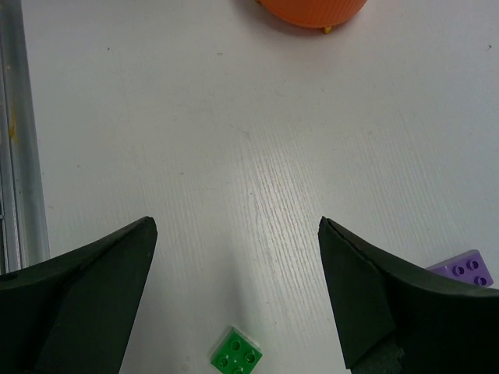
Prompt: Pushed sideways the short way to the frame's border, which border does the purple brick at (x=466, y=268) hit, left or right?
Response: right

Prompt: If the wrist camera rolled 180 degrees about its lens axis, on which side of the purple brick at (x=466, y=268) would the green lego at (x=238, y=356) appear, right or left?
Response: right

